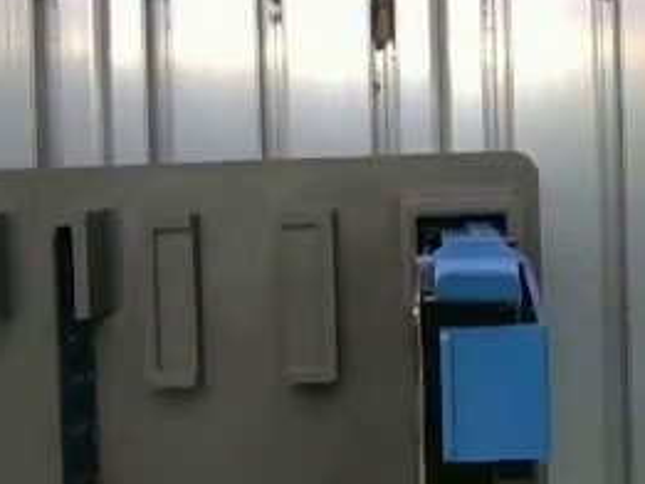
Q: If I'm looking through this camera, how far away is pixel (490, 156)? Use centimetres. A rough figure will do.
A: Pixel (490, 156) is at a depth of 34 centimetres.
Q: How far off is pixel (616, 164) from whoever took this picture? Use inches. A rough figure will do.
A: From the viewpoint of this photo, pixel (616, 164) is 13 inches away.
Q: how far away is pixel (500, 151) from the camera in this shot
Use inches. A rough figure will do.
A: The camera is separated from pixel (500, 151) by 13 inches.
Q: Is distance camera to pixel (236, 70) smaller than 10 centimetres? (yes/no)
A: No
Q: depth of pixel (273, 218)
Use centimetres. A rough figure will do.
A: The camera is separated from pixel (273, 218) by 34 centimetres.
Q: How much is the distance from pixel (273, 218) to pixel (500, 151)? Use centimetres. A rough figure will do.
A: Measured point to point, pixel (273, 218) and pixel (500, 151) are 8 centimetres apart.
